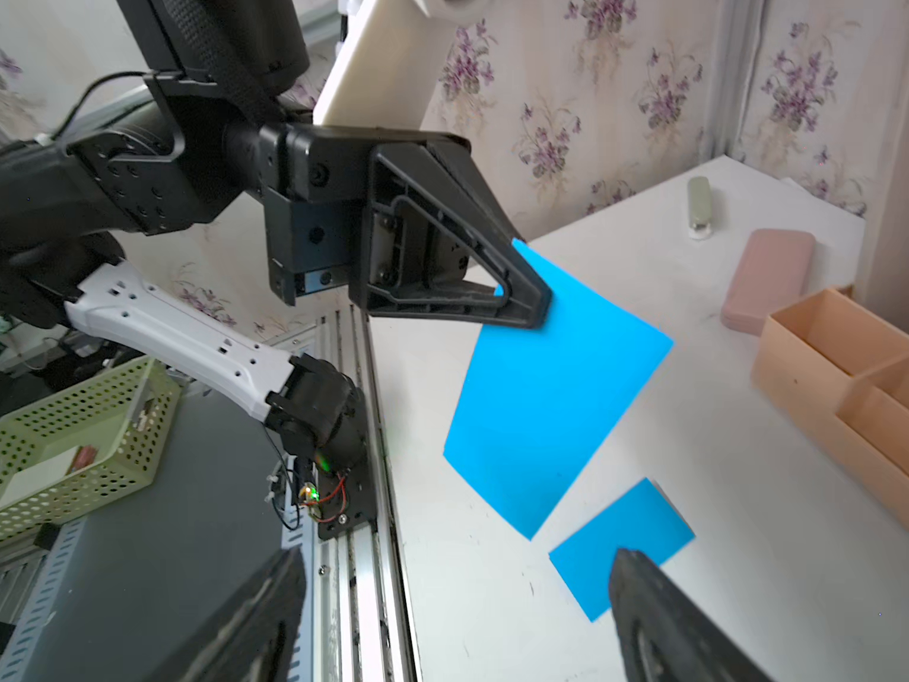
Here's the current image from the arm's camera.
| distance from camera to the paper at pixel <554, 381> (centimetres) | 14.5 |
| hand lateral shift for the paper at pixel <554, 381> (centimetres) | right: 3.7 |
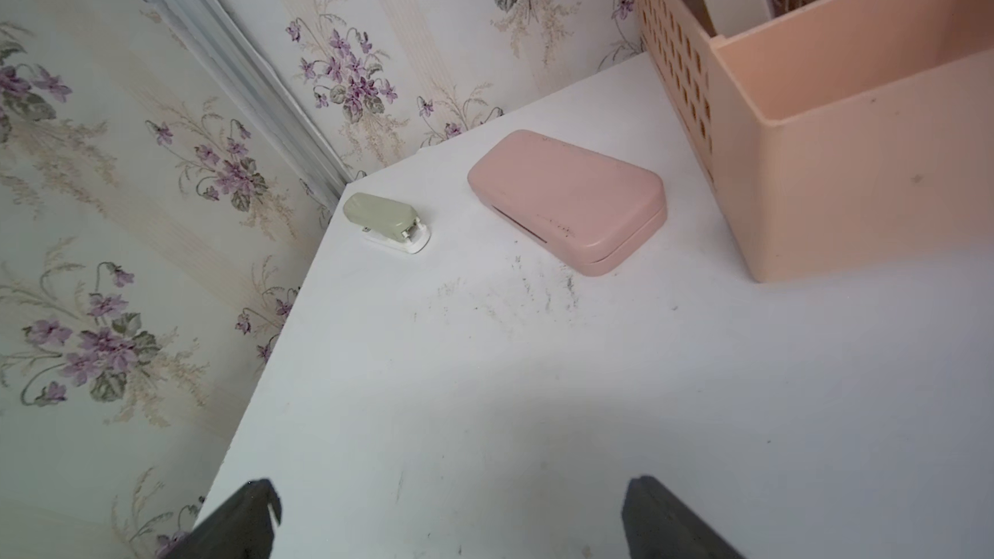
| distance from camera to the pink case at pixel <585, 203> (centimetres) | 24.9 |
| hand lateral shift for the pink case at pixel <585, 203> (centimetres) | right: 8.7 |
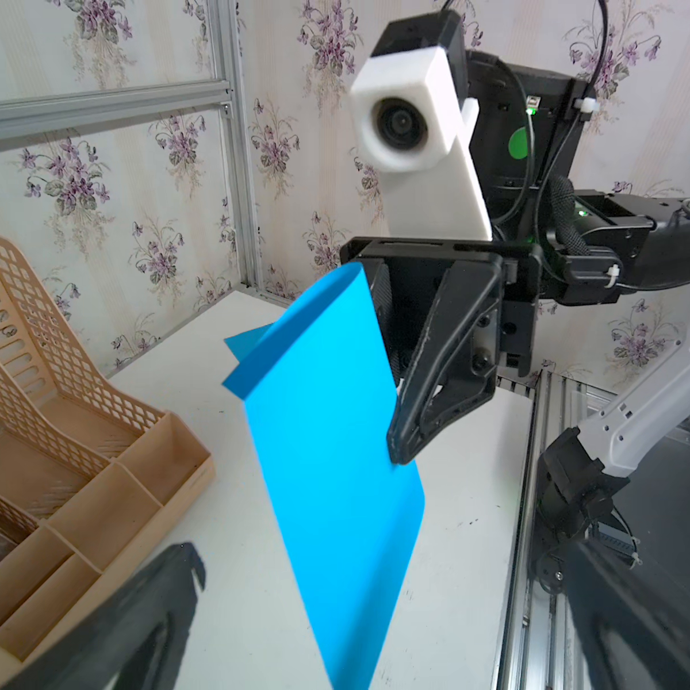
| distance from camera to the paper at pixel <313, 384> (centimetres) | 9.2 |
| hand lateral shift for the paper at pixel <313, 384> (centimetres) | left: 1.7 |
